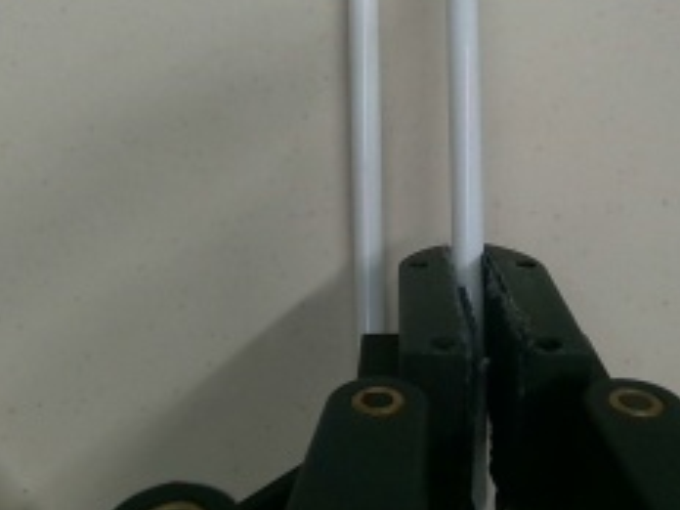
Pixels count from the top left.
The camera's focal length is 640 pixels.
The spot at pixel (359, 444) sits 6 centimeters from the camera.
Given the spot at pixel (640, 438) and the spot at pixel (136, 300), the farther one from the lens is the spot at pixel (136, 300).
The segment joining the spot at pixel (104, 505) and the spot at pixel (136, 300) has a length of 3 centimeters.
